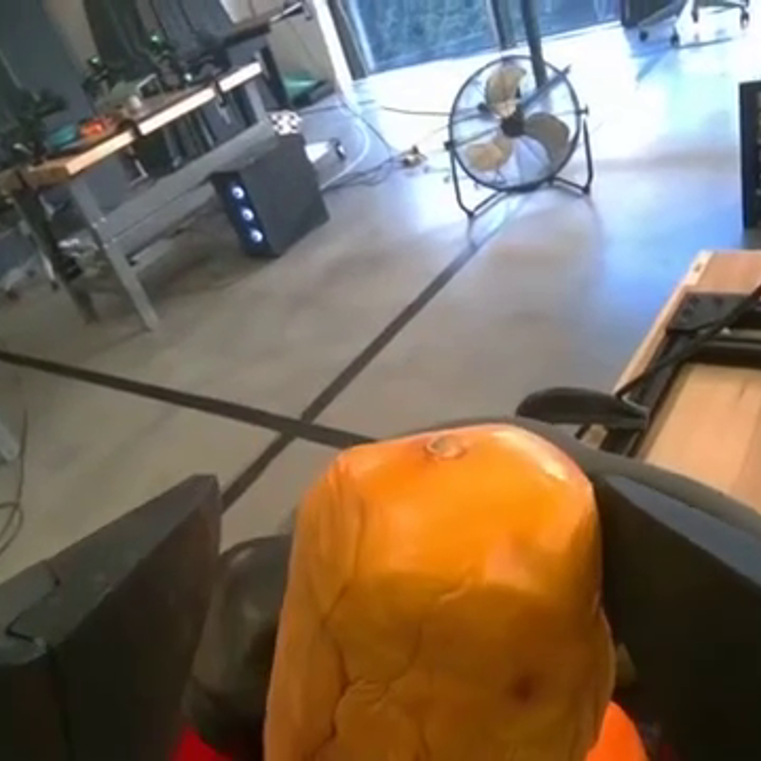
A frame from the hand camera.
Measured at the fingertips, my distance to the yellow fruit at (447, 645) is 24 mm.
